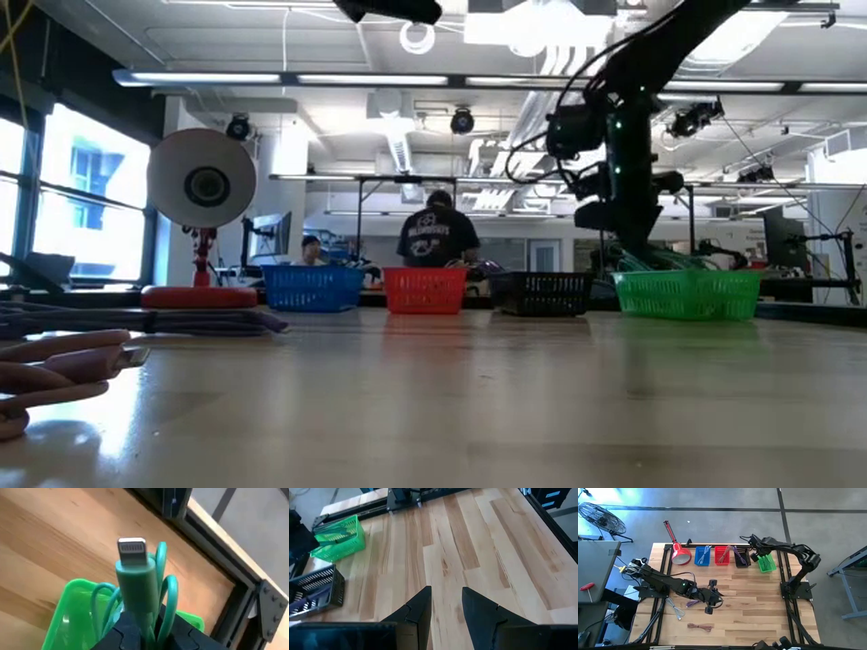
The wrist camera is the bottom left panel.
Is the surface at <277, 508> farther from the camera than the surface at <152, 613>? yes
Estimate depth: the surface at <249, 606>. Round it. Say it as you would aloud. twenty-five centimetres
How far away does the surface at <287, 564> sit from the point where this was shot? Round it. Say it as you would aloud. one hundred eighty-three centimetres
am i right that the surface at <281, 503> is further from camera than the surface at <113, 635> yes
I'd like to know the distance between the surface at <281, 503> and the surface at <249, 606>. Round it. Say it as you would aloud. one hundred eighty-three centimetres
